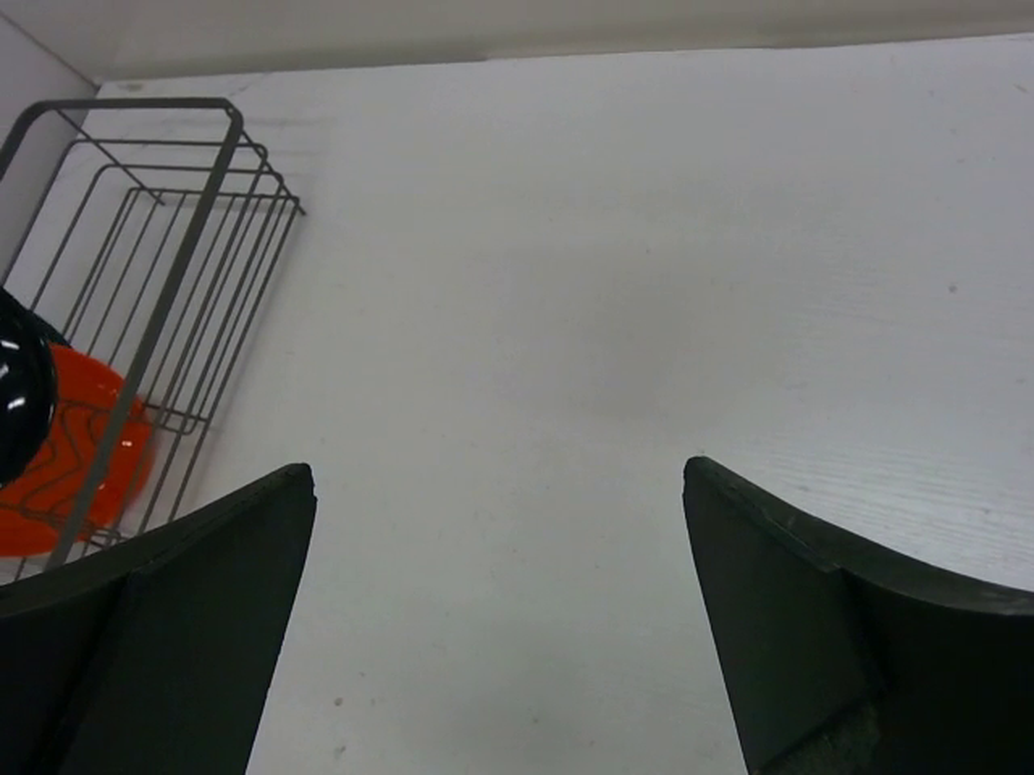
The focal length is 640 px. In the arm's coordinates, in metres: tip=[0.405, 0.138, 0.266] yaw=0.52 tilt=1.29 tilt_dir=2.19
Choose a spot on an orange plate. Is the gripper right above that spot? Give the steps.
Orange plate: at (37, 501)
Going straight down, the gripper lands at: (648, 579)
Error right in the picture: about -0.404 m
Error up in the picture: about 0.062 m
Picture right, in the arm's axes = (cos(yaw), sin(yaw)) = (cos(0.52), sin(0.52)) = (0.868, 0.497)
Picture up, in the arm's axes = (-sin(yaw), cos(yaw)) = (-0.497, 0.868)
Move = error right * picture right + error up * picture up = -0.404 * (0.868, 0.497) + 0.062 * (-0.497, 0.868) = (-0.381, -0.147) m
Target = tip + move = (0.405, 0.138) + (-0.381, -0.147) = (0.024, -0.009) m
Distance to move = sqrt((-0.381)^2 + (-0.147)^2) = 0.408 m
Lined up (within 0.02 m)? 0.408 >= 0.02, so no
